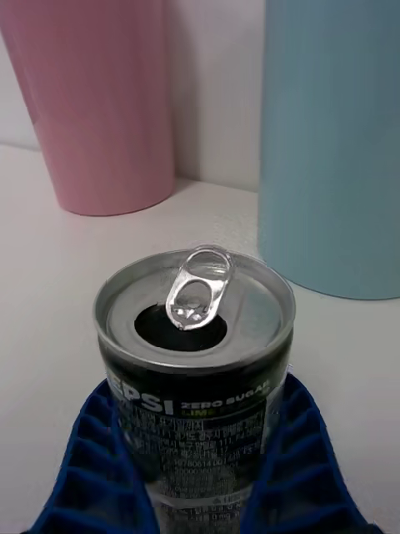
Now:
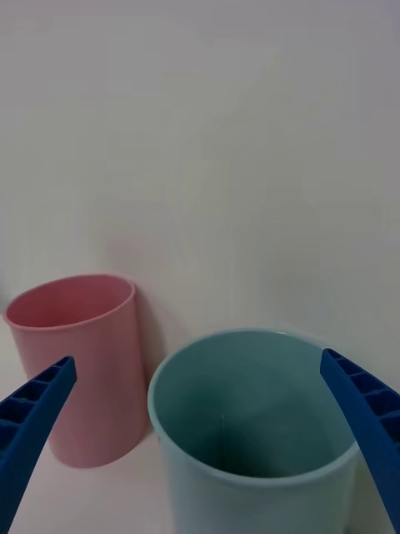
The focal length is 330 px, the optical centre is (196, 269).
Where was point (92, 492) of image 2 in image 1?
[126, 227]
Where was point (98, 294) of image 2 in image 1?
out of view
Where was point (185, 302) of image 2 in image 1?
out of view
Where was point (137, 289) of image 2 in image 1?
out of view
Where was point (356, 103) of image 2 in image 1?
out of view
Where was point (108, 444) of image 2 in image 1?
[137, 181]
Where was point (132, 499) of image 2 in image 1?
[178, 227]
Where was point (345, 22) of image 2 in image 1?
out of view
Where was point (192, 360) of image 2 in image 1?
out of view
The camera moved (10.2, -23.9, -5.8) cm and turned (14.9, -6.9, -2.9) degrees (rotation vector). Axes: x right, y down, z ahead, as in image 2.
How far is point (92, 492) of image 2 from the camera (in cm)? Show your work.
Match in image 1: (126, 227)
Lens distortion: too large to triangulate
Estimated depth ≈ 41.2 cm
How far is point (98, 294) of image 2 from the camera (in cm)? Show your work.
Match in image 1: out of view, so can't triangulate
Estimated depth ≈ 48.9 cm
